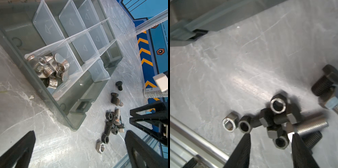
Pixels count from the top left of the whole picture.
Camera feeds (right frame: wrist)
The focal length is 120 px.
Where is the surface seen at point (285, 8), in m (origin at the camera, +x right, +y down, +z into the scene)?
(0.037, -0.082, 0.123)

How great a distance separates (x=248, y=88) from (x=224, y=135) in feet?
0.322

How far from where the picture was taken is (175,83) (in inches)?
9.22

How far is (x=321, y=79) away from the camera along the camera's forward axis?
11.8 cm

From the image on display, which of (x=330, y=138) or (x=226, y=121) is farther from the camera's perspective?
(x=226, y=121)

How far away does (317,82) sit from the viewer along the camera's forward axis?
12.2cm

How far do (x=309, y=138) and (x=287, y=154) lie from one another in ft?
0.174

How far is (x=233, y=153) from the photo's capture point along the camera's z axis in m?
0.078

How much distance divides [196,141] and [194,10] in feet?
0.788

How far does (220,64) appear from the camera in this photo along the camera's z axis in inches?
7.16

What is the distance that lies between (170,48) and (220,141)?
175 mm

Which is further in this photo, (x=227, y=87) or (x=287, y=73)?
(x=227, y=87)

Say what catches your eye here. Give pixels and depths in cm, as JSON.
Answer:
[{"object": "silver nut", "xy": [230, 124], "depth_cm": 19.5}, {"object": "black nut", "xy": [281, 142], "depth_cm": 16.5}]

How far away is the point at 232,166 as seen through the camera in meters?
0.069

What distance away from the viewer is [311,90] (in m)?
0.127

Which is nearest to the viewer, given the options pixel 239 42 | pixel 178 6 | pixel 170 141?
pixel 239 42

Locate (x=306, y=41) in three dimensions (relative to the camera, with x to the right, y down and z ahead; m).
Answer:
(0.062, -0.047, 0.123)

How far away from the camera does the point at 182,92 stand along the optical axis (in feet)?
0.767
